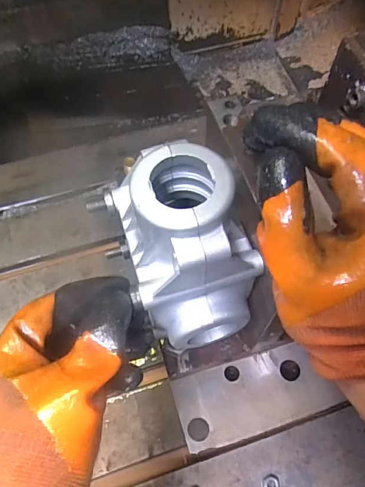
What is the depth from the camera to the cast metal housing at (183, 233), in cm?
27.4
